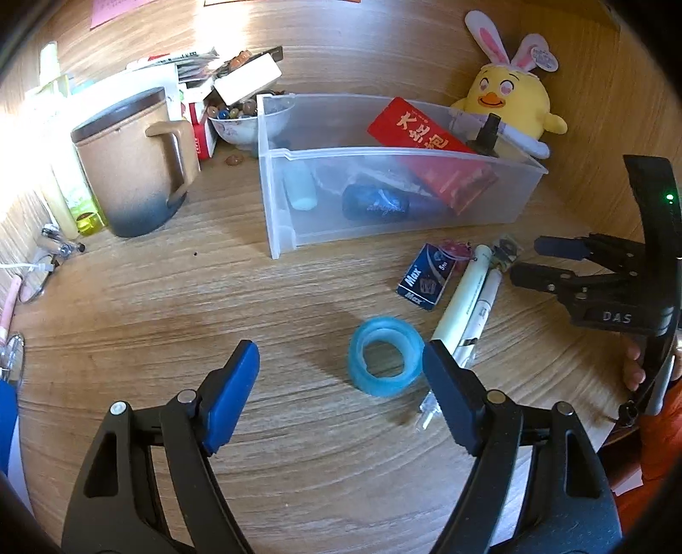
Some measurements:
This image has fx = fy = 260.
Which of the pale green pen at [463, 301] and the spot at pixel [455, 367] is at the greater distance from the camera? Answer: the pale green pen at [463, 301]
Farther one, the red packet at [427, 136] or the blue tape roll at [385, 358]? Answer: the red packet
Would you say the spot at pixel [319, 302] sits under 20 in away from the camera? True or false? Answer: true
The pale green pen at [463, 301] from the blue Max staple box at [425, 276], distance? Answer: 1.2 in
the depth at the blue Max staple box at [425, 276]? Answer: 6.6 in
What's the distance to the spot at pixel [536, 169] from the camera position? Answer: 7.0 in
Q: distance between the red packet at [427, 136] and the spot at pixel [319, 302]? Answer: 7.4 in
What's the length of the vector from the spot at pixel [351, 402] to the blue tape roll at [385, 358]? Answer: 1.2 in
